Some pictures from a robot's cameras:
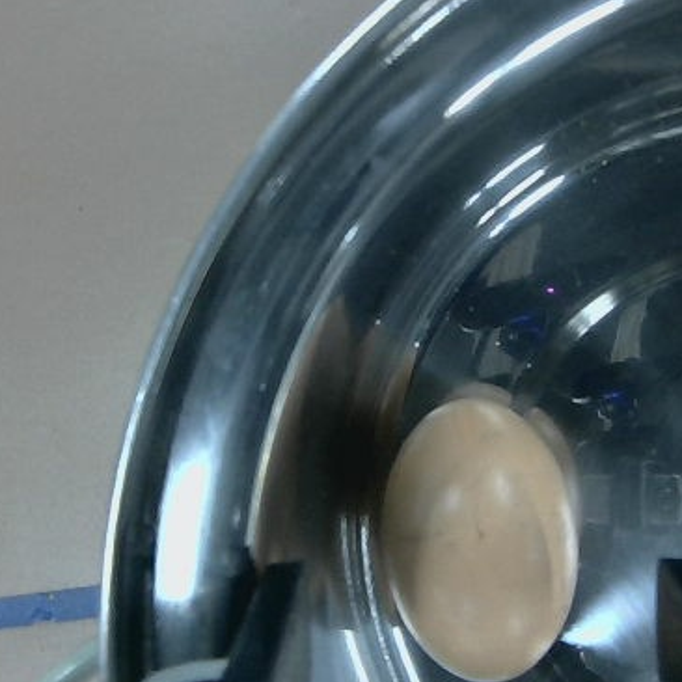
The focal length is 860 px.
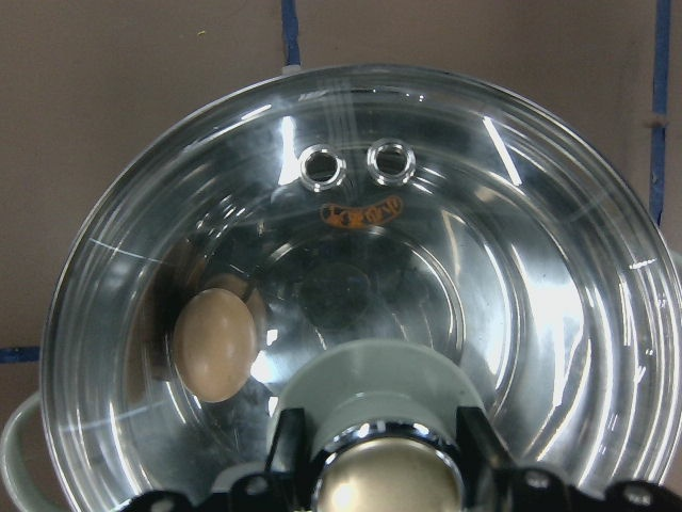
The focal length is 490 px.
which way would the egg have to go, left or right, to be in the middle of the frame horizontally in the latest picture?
right
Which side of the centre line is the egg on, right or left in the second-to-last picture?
right
